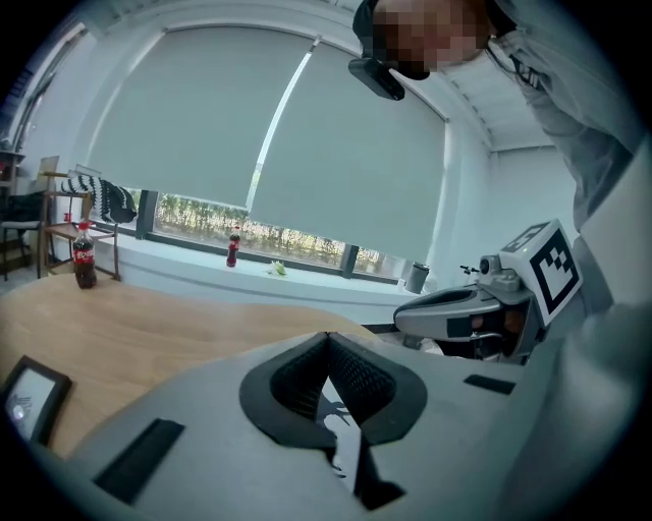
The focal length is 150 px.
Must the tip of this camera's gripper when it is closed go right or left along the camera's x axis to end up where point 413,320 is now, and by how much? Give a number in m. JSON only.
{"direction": "right", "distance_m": 0.078}

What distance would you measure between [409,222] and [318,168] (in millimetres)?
996

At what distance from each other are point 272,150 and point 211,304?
1.047 meters

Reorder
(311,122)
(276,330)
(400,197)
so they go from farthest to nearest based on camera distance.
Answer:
(400,197) > (311,122) > (276,330)

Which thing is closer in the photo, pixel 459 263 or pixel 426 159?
pixel 426 159

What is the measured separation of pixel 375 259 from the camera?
1.555m

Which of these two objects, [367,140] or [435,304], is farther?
[367,140]

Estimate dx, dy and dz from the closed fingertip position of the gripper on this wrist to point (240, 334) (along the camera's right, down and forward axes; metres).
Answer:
(-0.186, 0.105, 0.170)

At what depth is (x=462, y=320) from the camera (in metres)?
0.101

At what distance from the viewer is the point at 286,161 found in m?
0.957

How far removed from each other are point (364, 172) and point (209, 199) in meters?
1.174

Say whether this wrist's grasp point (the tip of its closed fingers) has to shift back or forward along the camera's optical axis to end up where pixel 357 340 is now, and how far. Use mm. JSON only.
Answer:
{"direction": "back", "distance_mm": 20}

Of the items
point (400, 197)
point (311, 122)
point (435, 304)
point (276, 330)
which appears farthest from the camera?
point (400, 197)

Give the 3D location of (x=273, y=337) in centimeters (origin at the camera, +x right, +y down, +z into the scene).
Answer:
(-11.4, 17.1, 30.4)

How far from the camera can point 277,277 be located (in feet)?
3.000

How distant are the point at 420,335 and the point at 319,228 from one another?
1055 mm

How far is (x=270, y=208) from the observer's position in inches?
39.04

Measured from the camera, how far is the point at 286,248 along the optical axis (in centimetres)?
125.0

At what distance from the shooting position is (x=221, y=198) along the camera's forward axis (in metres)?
0.874

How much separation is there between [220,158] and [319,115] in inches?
31.45

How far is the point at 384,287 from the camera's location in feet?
4.435

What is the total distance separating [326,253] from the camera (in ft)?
4.491

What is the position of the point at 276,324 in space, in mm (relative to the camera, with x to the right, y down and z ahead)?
(-123, 163, 356)

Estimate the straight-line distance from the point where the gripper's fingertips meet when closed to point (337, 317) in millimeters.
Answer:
385

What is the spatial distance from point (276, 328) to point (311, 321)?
10.7cm

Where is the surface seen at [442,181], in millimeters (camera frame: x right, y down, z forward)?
(1391, -925, 1474)
